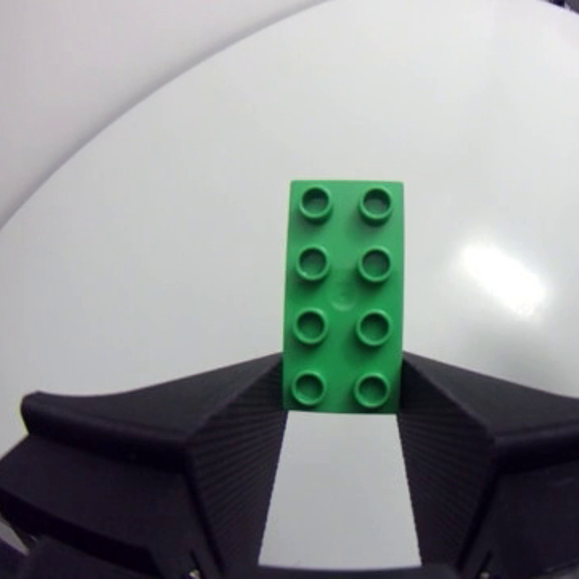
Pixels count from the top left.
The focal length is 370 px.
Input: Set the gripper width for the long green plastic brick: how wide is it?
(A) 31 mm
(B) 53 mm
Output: (A)
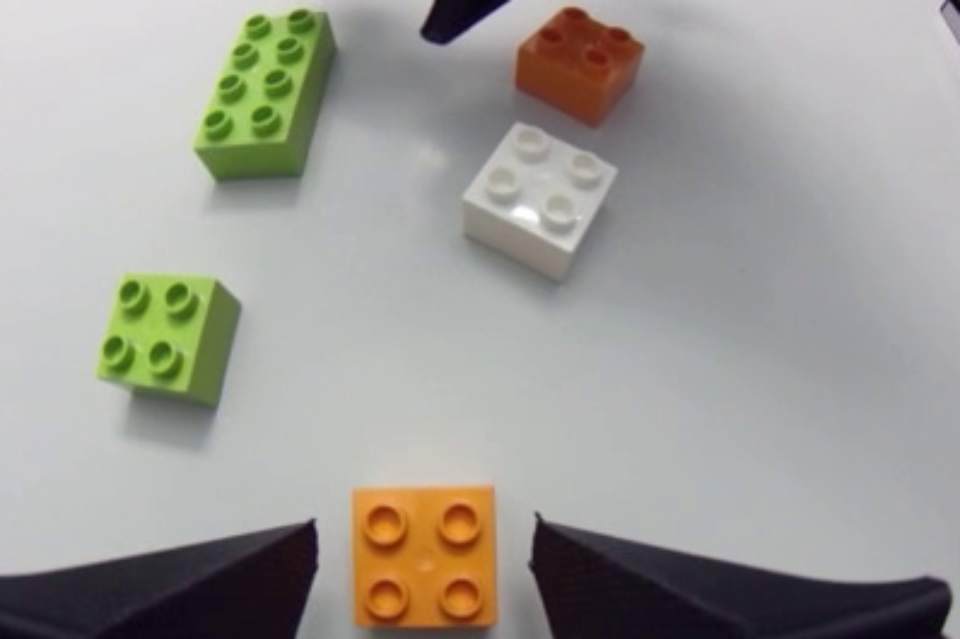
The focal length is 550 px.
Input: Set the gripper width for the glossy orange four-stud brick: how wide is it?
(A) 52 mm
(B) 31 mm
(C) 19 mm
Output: (B)
